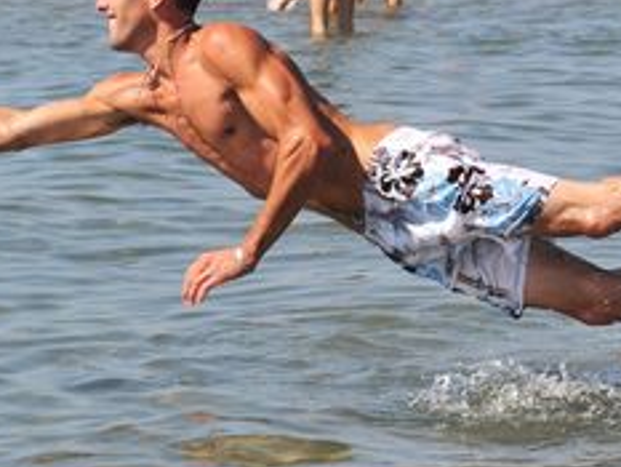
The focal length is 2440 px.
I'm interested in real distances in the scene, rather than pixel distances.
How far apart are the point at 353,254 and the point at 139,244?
102 cm

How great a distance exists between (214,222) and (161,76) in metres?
4.66

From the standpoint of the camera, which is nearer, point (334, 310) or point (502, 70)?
point (334, 310)

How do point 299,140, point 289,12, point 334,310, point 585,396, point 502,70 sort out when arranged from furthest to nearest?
point 289,12, point 502,70, point 334,310, point 585,396, point 299,140

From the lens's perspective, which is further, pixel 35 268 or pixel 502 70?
pixel 502 70

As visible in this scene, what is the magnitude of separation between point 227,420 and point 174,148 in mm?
7110

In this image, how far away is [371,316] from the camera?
9.54 metres

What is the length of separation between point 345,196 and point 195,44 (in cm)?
64

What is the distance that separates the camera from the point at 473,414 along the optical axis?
7853 millimetres

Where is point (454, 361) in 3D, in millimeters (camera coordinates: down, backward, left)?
(462, -8807, -520)

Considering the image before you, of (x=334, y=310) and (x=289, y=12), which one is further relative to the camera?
(x=289, y=12)

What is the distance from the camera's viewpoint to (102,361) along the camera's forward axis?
343 inches

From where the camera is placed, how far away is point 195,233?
11.6 m

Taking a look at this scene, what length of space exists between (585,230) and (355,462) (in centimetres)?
99

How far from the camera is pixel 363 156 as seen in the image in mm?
7288

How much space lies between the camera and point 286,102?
696 cm

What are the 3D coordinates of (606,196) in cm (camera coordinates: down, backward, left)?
(-11, -733, -89)

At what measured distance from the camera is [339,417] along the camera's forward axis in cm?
784

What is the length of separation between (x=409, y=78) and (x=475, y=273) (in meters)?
11.2

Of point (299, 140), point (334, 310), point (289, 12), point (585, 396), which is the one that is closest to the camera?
point (299, 140)

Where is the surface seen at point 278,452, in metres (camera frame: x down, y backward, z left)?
(0.65, -7.33, 0.10)

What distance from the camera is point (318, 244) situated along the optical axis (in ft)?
37.0

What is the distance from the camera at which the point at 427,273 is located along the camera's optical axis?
24.8 feet
